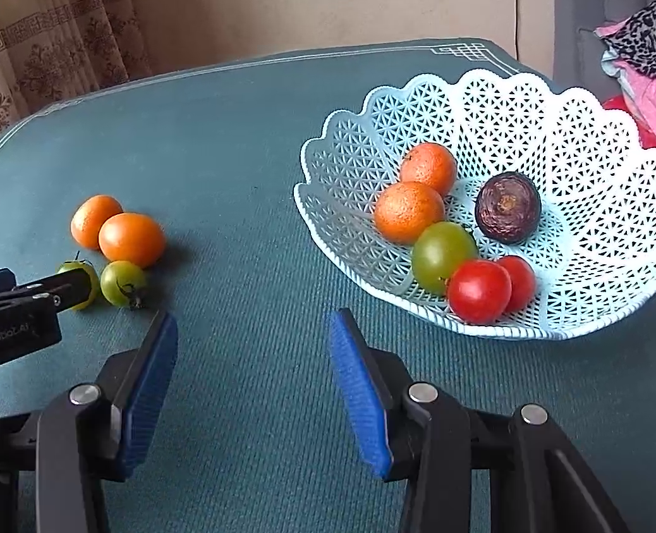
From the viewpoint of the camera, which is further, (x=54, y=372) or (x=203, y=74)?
(x=203, y=74)

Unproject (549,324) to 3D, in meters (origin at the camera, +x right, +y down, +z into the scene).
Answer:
(0.098, 0.027, 0.150)

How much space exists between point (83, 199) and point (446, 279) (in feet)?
0.99

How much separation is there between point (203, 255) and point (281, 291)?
62mm

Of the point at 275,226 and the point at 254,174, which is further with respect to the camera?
the point at 254,174

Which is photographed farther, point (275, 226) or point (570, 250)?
point (275, 226)

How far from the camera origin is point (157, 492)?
0.455 ft

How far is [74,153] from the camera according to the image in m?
0.36

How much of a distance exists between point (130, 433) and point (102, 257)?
0.21m

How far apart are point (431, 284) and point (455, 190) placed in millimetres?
96

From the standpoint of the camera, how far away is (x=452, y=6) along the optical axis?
47.42 inches

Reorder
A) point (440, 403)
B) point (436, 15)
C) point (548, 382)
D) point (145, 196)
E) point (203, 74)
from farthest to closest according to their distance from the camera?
1. point (436, 15)
2. point (203, 74)
3. point (145, 196)
4. point (548, 382)
5. point (440, 403)

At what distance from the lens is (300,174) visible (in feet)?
0.95

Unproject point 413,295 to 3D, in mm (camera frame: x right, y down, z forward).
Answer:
(41, 14, 184)

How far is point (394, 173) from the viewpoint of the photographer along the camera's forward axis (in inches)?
10.01

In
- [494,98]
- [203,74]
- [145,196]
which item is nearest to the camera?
[494,98]

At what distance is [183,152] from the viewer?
0.33m

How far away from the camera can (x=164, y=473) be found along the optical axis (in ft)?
0.47

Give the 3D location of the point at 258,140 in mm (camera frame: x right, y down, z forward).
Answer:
(-61, -113, 332)

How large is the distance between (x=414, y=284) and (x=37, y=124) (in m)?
0.58

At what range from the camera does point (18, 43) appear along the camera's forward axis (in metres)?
0.53

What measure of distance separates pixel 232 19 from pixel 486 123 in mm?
1328

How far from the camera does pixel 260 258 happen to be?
232 mm
